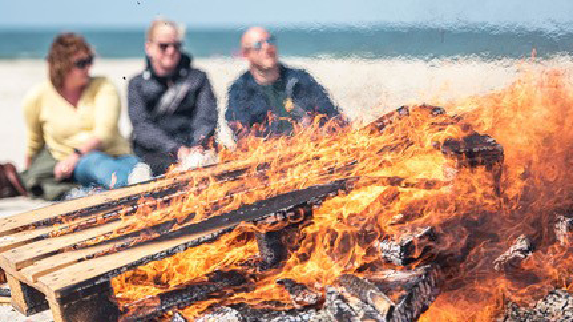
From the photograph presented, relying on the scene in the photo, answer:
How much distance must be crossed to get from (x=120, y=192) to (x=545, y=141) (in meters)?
2.63

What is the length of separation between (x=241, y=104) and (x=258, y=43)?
55 cm

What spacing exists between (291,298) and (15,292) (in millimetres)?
1406

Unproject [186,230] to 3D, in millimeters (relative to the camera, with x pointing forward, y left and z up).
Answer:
(3666, 515, -360)

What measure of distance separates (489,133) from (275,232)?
5.17 feet

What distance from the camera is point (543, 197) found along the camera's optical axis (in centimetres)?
383

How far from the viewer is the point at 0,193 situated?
8.08 metres

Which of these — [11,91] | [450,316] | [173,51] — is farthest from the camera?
[11,91]

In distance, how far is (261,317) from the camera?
3551mm

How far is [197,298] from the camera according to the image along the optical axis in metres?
3.64

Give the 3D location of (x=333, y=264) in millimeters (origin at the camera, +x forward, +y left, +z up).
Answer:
(3825, -251, -555)

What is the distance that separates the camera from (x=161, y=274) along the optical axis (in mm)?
4156

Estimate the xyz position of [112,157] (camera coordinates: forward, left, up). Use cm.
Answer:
(678, 166, 3)

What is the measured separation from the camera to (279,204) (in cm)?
384

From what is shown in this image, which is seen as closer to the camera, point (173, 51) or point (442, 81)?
point (442, 81)

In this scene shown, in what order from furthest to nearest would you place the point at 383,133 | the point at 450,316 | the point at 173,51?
the point at 173,51, the point at 383,133, the point at 450,316

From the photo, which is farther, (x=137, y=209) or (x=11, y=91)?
(x=11, y=91)

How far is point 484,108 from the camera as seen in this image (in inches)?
181

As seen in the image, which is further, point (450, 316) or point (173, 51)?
point (173, 51)

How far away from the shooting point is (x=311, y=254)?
3911mm

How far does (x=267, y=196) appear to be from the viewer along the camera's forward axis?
154 inches

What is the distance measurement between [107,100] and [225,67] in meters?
1.79

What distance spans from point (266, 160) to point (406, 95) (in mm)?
1252
